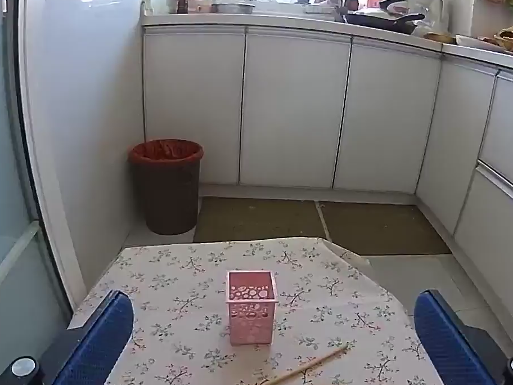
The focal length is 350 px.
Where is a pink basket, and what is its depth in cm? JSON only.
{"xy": [261, 303], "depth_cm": 49.3}
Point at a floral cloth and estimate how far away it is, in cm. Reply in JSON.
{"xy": [177, 365], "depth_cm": 47.8}
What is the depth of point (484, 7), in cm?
131.8
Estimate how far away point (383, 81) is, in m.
1.291
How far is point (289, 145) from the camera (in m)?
1.405
